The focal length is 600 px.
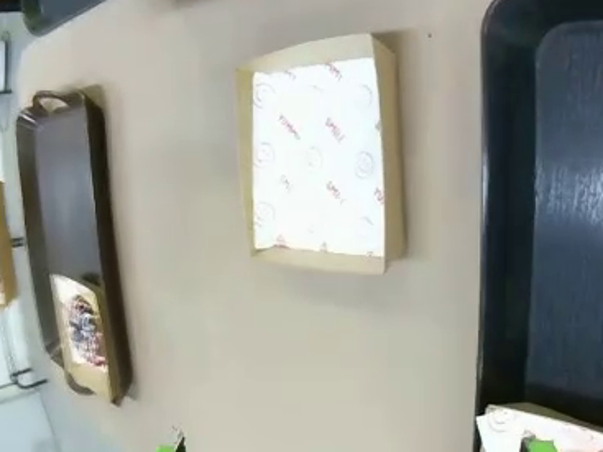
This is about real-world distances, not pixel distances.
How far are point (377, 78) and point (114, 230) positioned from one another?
428 mm

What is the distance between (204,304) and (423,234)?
266mm

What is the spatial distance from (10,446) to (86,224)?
12.800 ft

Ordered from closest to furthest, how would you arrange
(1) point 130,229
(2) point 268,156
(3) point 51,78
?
(2) point 268,156, (1) point 130,229, (3) point 51,78

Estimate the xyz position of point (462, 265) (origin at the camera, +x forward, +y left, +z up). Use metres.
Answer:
(0.345, -0.096, -0.023)

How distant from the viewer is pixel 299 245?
0.431 meters

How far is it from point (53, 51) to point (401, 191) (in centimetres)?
61.3

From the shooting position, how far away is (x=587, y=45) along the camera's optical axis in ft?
0.878

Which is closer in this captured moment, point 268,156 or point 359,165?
point 359,165

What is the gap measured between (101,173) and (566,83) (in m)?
0.528

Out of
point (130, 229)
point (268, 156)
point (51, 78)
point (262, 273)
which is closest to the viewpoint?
point (268, 156)

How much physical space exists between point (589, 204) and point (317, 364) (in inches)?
9.86

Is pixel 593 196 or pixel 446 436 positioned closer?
pixel 593 196

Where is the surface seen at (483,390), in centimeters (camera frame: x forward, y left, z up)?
(31.3, -10.2, -9.1)

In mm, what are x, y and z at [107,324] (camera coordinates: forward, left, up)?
(665, 228, -111)

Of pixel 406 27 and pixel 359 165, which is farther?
pixel 359 165

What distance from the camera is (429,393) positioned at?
14.80 inches

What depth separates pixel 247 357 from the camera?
52.0cm

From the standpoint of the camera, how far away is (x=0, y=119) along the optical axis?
3.770 metres

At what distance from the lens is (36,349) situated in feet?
12.516

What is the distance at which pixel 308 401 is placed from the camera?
1.540 ft

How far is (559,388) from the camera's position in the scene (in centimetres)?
30.0

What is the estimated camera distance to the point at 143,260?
0.636 metres
